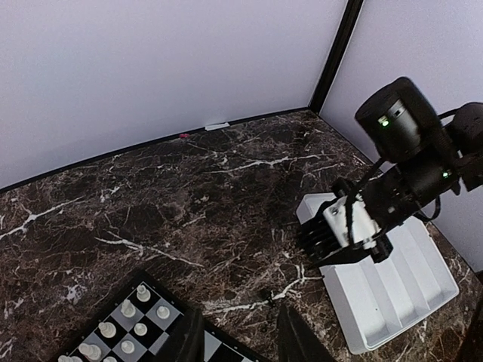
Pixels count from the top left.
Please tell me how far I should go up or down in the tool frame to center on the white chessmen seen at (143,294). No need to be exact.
You'd move 150 mm down.
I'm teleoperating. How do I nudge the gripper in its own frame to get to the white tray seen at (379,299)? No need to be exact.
Go 229 mm to the right, 225 mm down and 175 mm forward.
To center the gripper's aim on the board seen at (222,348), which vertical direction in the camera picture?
Move the hand down.
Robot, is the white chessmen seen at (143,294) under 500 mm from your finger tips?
yes
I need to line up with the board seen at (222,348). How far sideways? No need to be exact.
About 19 mm to the left, I think.
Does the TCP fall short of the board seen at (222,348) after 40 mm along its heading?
yes
